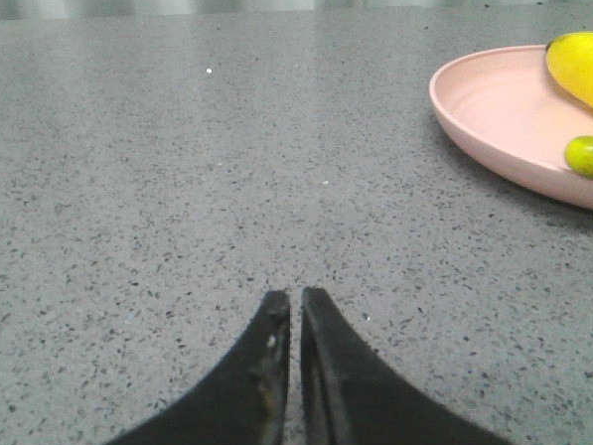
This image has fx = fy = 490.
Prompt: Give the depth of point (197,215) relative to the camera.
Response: Around 23.4 centimeters.

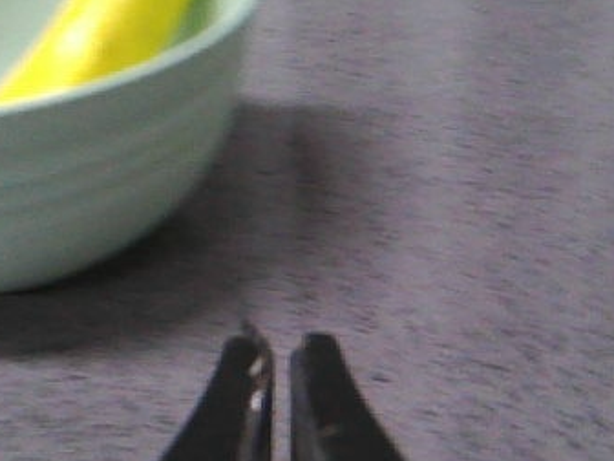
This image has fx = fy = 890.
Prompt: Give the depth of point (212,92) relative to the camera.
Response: Around 28.1 centimeters.

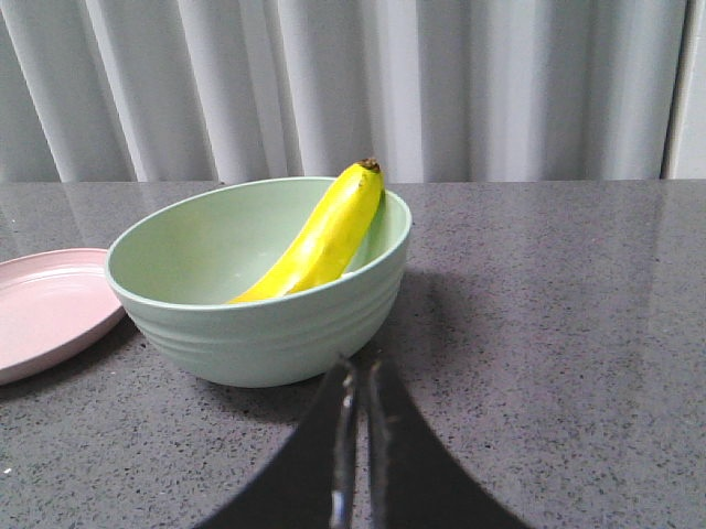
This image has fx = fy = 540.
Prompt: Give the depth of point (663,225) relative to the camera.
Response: Around 51.3 centimeters.

